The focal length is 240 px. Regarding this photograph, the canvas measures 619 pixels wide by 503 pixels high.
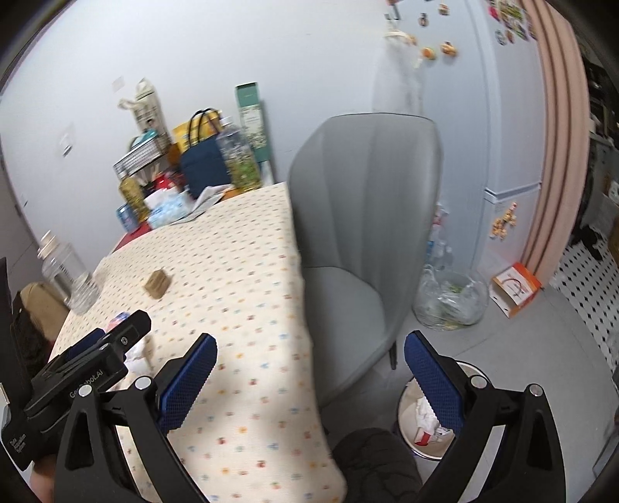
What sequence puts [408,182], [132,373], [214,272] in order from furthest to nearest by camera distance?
1. [408,182]
2. [214,272]
3. [132,373]

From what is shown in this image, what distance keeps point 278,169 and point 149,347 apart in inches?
37.70

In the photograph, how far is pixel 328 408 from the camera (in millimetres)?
817

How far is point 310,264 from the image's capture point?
2.616ft

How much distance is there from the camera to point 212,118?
0.684 metres

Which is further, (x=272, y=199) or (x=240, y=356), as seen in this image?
(x=272, y=199)

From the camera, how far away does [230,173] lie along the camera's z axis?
63.2cm

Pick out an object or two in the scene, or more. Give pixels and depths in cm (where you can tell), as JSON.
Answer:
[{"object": "round trash bin", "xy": [410, 422]}, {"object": "floor", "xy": [542, 348]}, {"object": "clear bag", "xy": [449, 302]}, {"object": "grey chair", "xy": [360, 240], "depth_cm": 65.9}]

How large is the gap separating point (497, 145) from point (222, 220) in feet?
2.938

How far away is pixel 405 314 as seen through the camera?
501 mm

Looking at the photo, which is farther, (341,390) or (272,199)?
(272,199)

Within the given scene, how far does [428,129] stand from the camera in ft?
1.212

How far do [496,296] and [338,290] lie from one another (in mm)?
913

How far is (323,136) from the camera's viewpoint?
617 millimetres

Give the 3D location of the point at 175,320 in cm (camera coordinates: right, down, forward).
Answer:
(-20.3, 8.4, 31.3)

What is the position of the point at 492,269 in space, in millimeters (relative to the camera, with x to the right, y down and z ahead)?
(892, 21, 904)

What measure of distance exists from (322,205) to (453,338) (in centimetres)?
81.6

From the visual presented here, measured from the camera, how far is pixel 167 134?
2.704 feet
